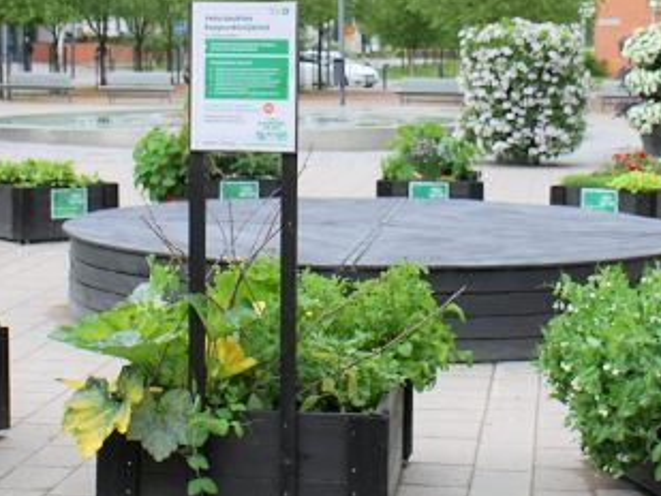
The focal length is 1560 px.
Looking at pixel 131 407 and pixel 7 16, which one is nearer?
pixel 131 407

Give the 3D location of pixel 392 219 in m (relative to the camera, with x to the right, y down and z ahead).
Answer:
(0.46, -0.21, 11.46)

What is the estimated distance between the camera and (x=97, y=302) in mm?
9838

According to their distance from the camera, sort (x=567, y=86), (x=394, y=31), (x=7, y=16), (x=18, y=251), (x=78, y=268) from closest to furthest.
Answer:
1. (x=78, y=268)
2. (x=18, y=251)
3. (x=567, y=86)
4. (x=7, y=16)
5. (x=394, y=31)

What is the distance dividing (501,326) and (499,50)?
12.9 metres

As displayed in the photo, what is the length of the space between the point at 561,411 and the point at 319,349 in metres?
2.43

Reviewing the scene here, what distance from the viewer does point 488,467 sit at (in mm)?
6505

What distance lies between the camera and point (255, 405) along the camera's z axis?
526 cm

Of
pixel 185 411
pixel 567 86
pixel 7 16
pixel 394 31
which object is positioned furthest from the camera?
pixel 394 31

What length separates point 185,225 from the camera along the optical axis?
10424 mm

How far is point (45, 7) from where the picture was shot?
53038 mm

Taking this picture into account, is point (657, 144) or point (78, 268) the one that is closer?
point (78, 268)

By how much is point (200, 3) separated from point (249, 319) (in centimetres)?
111

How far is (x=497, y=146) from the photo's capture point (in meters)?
21.6

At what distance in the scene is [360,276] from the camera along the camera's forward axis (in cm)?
875

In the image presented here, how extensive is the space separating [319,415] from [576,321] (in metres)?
1.29

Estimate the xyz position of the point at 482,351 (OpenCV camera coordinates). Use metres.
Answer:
(0.84, 0.57, 8.69)

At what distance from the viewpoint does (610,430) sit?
562 centimetres

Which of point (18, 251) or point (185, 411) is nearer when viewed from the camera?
point (185, 411)

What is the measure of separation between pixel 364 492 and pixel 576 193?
935 centimetres

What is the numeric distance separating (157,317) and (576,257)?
13.6 ft

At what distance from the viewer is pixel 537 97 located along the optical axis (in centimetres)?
2126

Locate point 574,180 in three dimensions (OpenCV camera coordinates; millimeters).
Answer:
(2276, -626, 14475)
